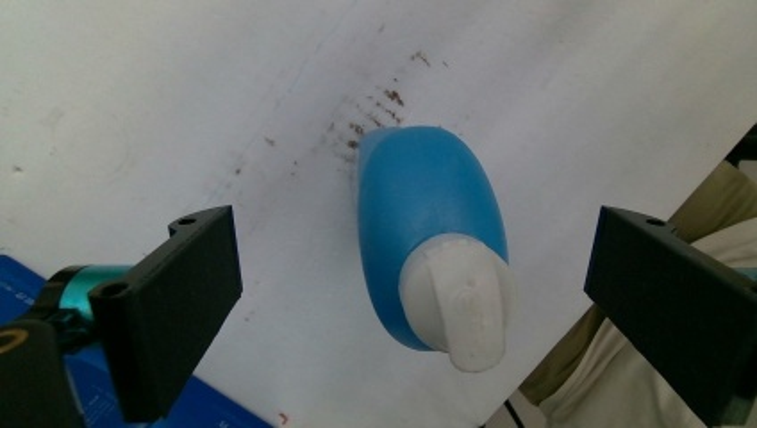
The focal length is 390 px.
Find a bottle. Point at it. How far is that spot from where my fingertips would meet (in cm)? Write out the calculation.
Where the fingertips would meet: pixel (413, 236), depth ≈ 11.2 cm
Bottle: pixel (438, 271), depth ≈ 10.4 cm
Ahead = object depth - fingertip depth = 10.4 - 11.2 = -0.8 cm
Right of the fingertips ≈ 0.6 cm
Down from the fingertips ≈ 0.9 cm
Straight-line distance = sqrt(ahead^2 + right^2 + down^2) = sqrt((-0.8)^2 + 0.6^2 + 0.9^2) = 1.3 cm
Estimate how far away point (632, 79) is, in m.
0.29
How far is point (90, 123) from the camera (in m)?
0.26
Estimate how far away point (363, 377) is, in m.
0.31
